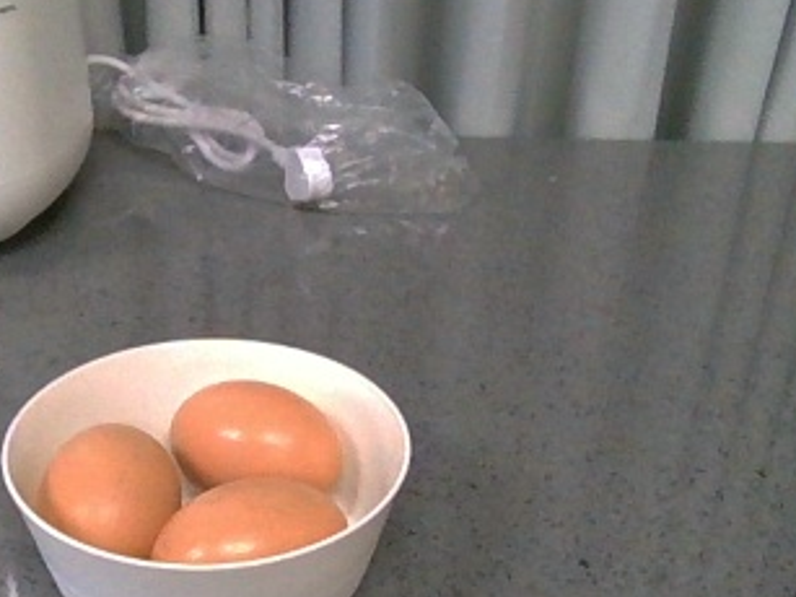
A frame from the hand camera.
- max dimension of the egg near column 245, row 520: 5 centimeters
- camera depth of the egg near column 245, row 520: 28 centimeters
